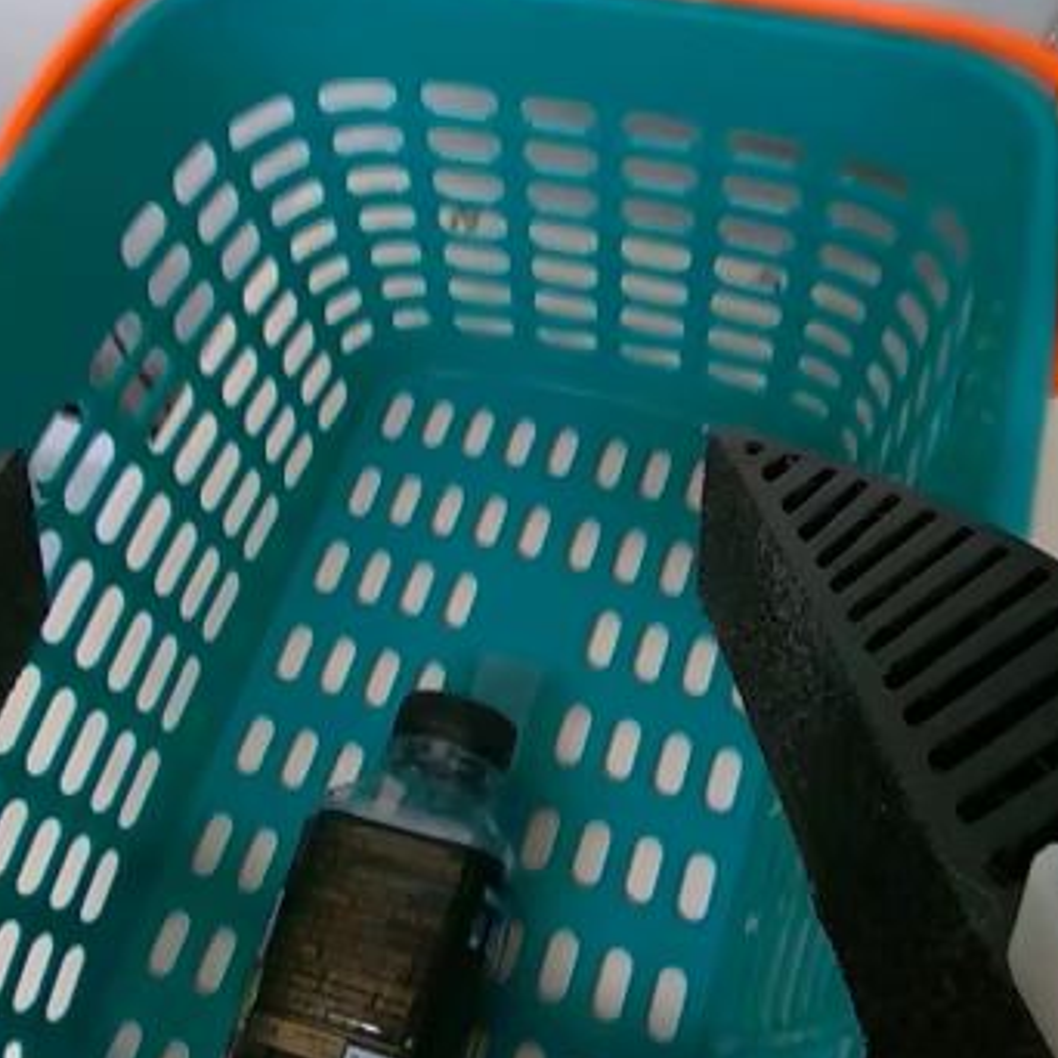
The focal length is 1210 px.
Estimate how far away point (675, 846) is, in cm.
40.4
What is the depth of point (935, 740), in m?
0.087
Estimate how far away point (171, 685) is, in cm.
41.8
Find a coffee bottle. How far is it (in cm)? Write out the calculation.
Position in the image: (351, 997)
Edges: (274, 938), (476, 1007)
Span in the image = √((476 − 274)² + (1007 − 938)²) = 213 px
True span ≈ 6.1 cm
Depth = focal length × true span ÷ span in the image = 1210 × 6.1 ÷ 213 = 34.7 cm
